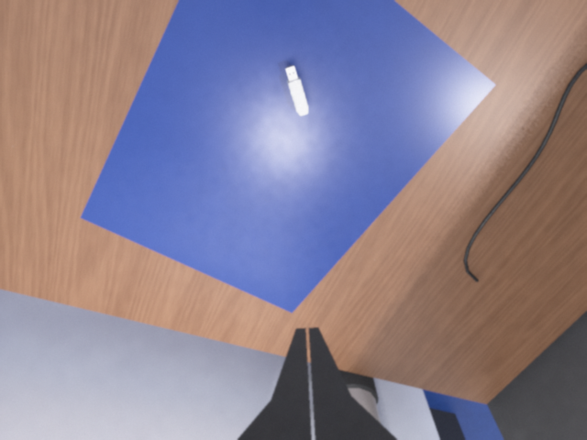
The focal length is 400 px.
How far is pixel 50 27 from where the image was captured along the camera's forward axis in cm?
34.9

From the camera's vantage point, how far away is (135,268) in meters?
0.493

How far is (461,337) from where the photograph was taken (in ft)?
1.916

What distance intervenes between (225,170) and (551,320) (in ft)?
1.647

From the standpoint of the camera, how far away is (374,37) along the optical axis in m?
0.364

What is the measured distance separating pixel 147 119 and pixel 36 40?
11.0 cm

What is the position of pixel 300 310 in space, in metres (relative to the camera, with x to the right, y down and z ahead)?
(0.009, 0.122, 0.542)

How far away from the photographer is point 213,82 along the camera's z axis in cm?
37.9

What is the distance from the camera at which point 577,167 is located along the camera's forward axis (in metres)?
0.443

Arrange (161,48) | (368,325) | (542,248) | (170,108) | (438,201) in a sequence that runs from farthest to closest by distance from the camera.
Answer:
(368,325) → (542,248) → (438,201) → (170,108) → (161,48)

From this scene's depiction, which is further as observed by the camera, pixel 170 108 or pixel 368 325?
pixel 368 325

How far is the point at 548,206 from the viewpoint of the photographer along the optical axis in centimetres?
46.9

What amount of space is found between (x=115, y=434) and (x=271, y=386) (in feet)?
0.864

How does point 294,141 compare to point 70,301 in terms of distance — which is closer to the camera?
point 294,141

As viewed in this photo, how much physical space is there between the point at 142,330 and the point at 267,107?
1.638ft

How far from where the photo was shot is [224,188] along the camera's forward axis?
439 mm

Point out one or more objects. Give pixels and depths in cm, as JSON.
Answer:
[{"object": "plug", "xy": [296, 91], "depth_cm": 37.4}]

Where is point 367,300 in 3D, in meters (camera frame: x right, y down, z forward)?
(0.099, 0.107, 0.537)
